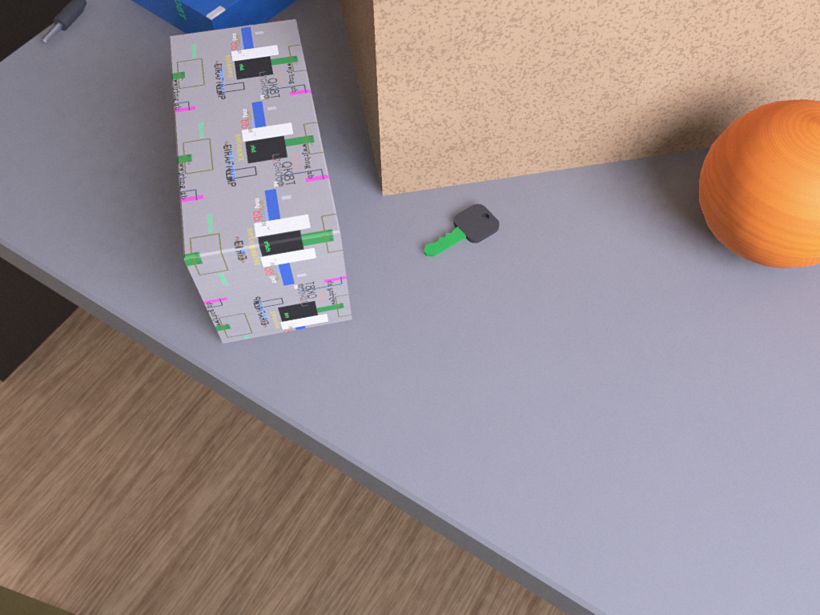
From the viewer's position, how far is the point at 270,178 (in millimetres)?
305

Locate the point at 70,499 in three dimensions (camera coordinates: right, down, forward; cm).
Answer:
(-45.0, 25.5, 95.7)

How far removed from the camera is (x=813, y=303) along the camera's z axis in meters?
0.357

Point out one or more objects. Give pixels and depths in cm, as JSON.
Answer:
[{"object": "plug", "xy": [65, 18], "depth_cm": 45.7}]

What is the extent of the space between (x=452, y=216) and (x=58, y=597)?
797mm

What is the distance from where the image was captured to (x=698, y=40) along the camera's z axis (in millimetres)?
340

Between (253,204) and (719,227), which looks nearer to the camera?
(253,204)

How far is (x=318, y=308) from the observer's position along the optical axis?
336mm

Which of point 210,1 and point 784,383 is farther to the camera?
point 210,1

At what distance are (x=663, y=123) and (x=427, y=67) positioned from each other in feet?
0.469

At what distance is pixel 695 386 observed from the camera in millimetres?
334

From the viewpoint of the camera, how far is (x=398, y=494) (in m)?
0.314

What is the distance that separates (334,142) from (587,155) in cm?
14.2

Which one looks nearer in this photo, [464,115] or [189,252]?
[189,252]

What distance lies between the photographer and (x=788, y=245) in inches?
12.82

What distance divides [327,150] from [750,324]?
0.241 metres

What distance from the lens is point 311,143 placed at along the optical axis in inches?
12.43

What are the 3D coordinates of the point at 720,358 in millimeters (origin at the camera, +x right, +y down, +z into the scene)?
(147, 24, 342)
